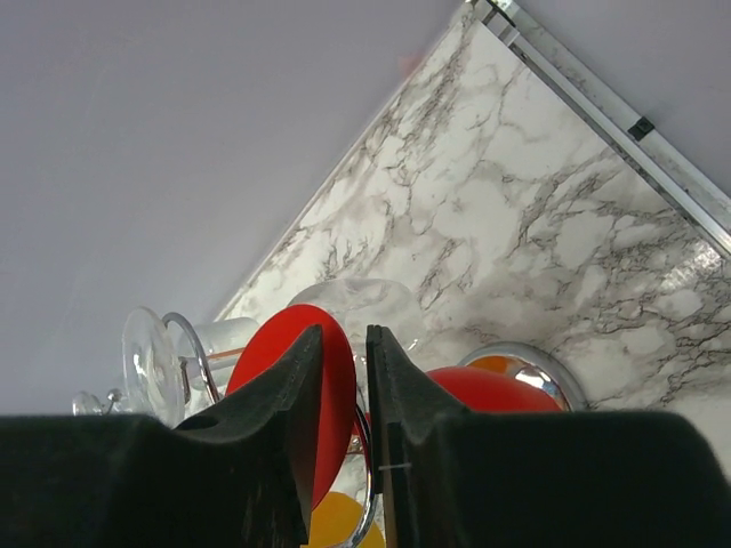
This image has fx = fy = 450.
Measured in 3D, the distance from the point at (x=644, y=101) to the point at (x=579, y=459) is 475 mm.
Measured from the camera, the farther of the point at (x=579, y=459) and the point at (x=241, y=215) is the point at (x=241, y=215).
The point at (x=224, y=259) has a depth from the camera of 671 mm.
Looking at the point at (x=403, y=155) and the point at (x=644, y=101), what sits nearer the lens is the point at (x=644, y=101).
Looking through the camera, the point at (x=655, y=383) is about 374 mm away.
Measured point to point, the point at (x=241, y=215) and the point at (x=224, y=259) are 96 mm apart.
Measured point to point, the point at (x=403, y=155) and the point at (x=159, y=217) are 304 mm apart.
